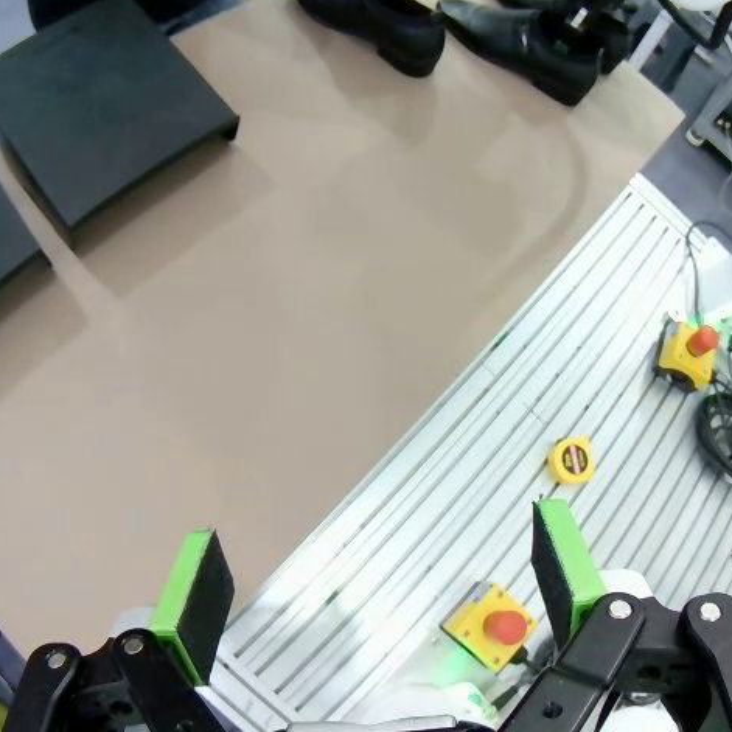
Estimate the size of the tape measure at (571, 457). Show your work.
Actual size: about 6.0 cm
Edge pixels: (571, 437), (571, 484)
Size in the image = 484 - 437 = 47 px
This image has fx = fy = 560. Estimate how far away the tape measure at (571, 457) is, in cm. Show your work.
Depth = focal length * actual size / size in the image = 560 * 6.0 / 47 = 71.5 cm
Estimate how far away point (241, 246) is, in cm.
56.7
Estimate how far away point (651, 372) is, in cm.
77.8
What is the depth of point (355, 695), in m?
0.562
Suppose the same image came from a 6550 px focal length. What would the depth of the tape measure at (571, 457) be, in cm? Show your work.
Depth = focal length * actual size / size in the image = 6550 * 6.0 / 47 = 836.2 cm
